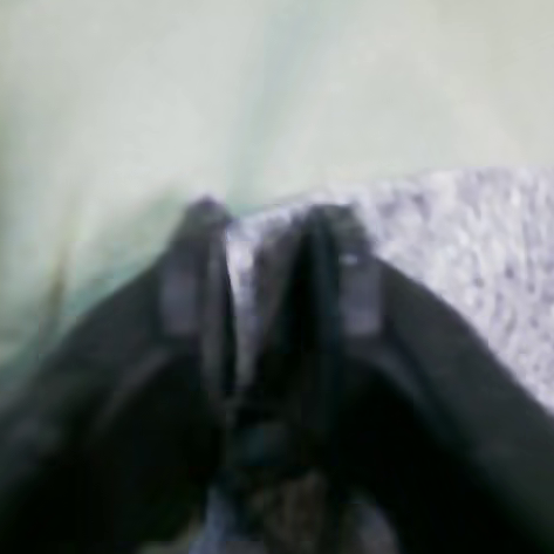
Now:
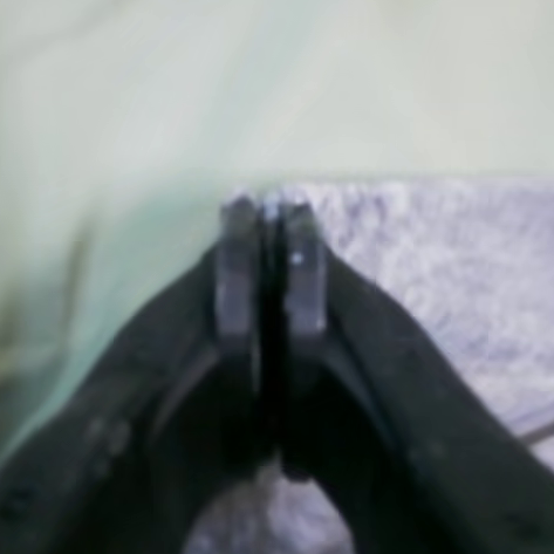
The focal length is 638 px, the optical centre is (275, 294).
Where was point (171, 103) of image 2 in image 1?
[181, 60]
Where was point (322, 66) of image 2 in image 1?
[361, 28]
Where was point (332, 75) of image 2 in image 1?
[372, 40]
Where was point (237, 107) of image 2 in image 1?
[259, 69]
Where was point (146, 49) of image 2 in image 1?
out of view
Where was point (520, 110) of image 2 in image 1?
out of view
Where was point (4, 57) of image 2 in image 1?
out of view
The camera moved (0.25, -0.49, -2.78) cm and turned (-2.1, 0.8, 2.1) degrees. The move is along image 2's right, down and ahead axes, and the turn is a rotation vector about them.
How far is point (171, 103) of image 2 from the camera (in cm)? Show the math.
Match in image 1: (181, 60)
Lens distortion: small
Corrected for the turn = (181, 60) rotated by (2.1, -0.8, -2.1) degrees = (161, 36)
Shift in y = 36 - 103 = -67 px
Pixels from centre = 36 - 294 = -258 px
Depth = (focal length * move down - pixels from centre * move ahead) / shift = (638 * (-0.49) - (-258) * (-2.78)) / (-67) = (-312.62 - 717.24) / (-67) = -1029.86 / (-67) = 15.4 cm
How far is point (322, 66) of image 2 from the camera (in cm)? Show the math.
Match in image 1: (361, 28)
Lens distortion: small
Corrected for the turn = (361, 28) rotated by (2.1, -0.8, -2.1) degrees = (343, -2)
Shift in y = -2 - 66 = -68 px
Pixels from centre = -2 - 294 = -296 px
Depth = (focal length * move down - pixels from centre * move ahead) / shift = (638 * (-0.49) - (-296) * (-2.78)) / (-68) = (-312.62 - 822.88) / (-68) = -1135.5 / (-68) = 16.7 cm
